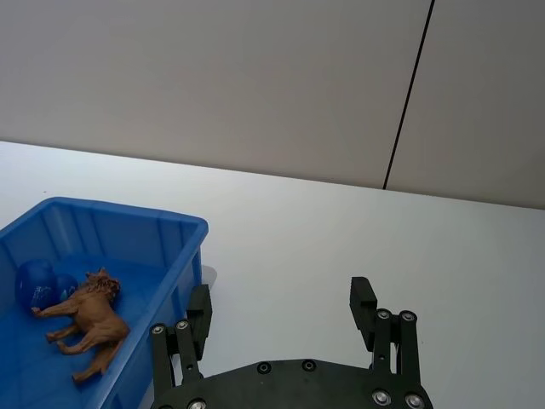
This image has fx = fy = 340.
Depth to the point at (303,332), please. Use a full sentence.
Along the camera's viewing axis, the point at (303,332) is 32.6cm out.

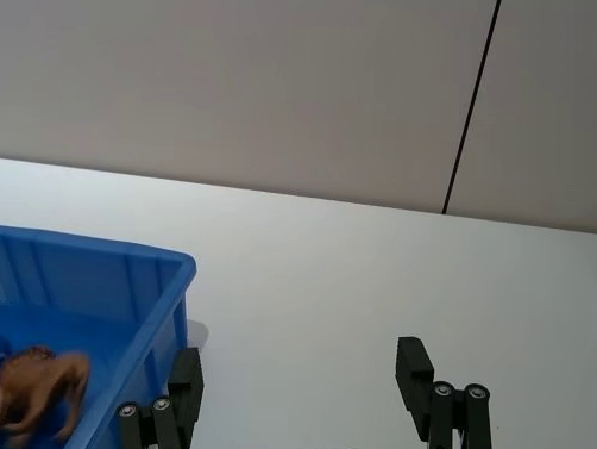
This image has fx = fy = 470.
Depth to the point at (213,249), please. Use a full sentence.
Along the camera's viewing axis, the point at (213,249) is 46.6cm out.

